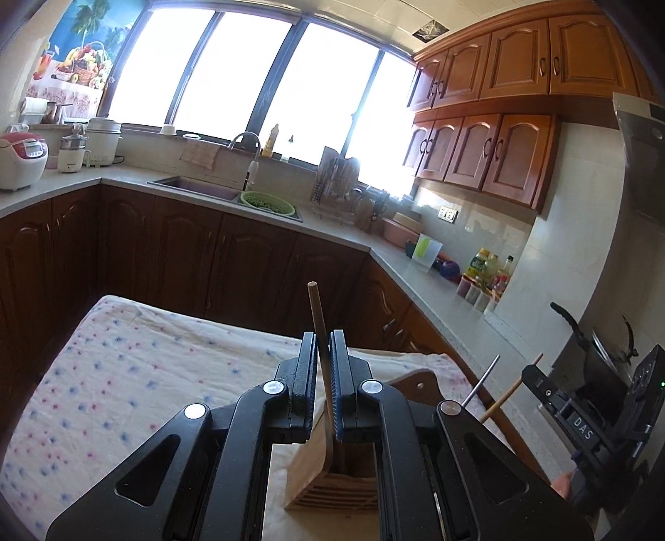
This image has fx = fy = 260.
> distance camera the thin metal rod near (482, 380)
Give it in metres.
Depth: 0.205 metres.
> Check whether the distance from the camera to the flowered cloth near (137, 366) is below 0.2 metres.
No
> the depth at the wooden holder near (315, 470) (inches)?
It's about 5.8 inches away.
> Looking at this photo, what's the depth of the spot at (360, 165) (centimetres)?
About 150.3 centimetres.
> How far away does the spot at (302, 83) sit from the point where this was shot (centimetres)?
I'd say 146.8 centimetres.
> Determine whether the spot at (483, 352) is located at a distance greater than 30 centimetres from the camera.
Yes
